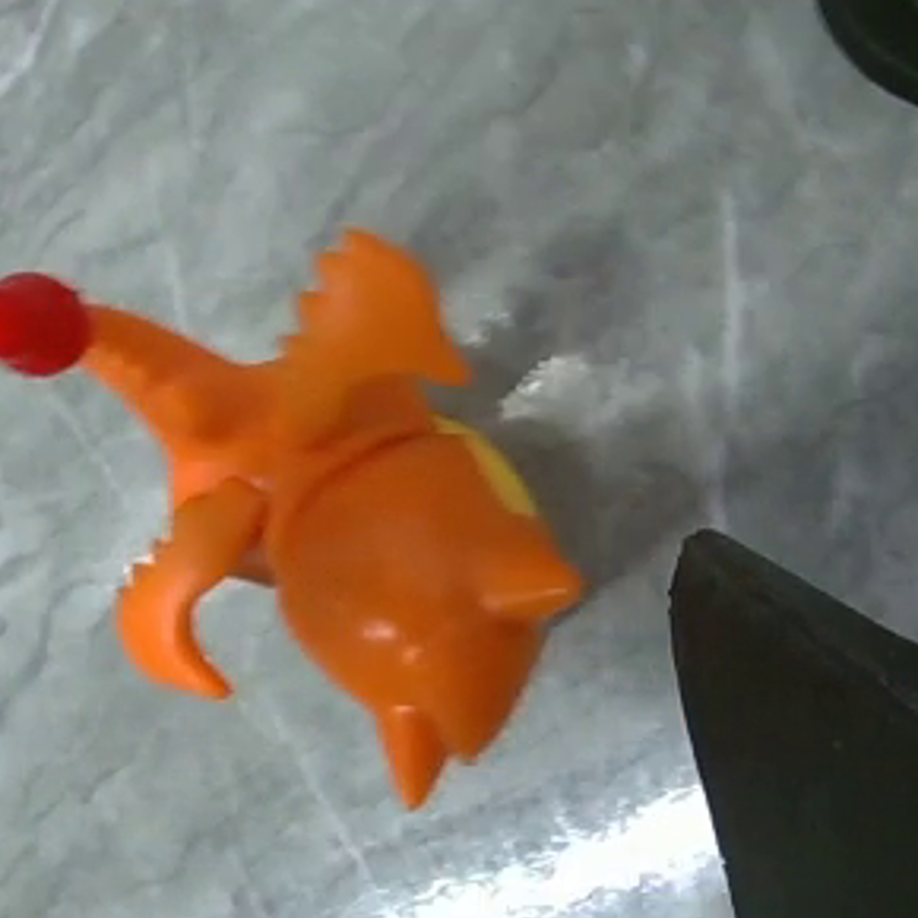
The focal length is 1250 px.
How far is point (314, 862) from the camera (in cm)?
21.0
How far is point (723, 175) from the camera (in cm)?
17.1
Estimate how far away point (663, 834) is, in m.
0.182
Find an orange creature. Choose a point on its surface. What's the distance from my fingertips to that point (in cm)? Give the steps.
Where the fingertips would meet: pixel (305, 560), depth: about 14.9 cm
Orange creature: pixel (413, 568), depth: about 15.5 cm
Forward = object depth - fingertip depth = 15.5 - 14.9 = 0.6 cm
Right of the fingertips: about 1.3 cm
Down from the fingertips: about 0.2 cm
Straight-line distance = sqrt(forward^2 + right^2 + down^2) = sqrt(0.6^2 + 1.3^2 + 0.2^2) = 1.4 cm
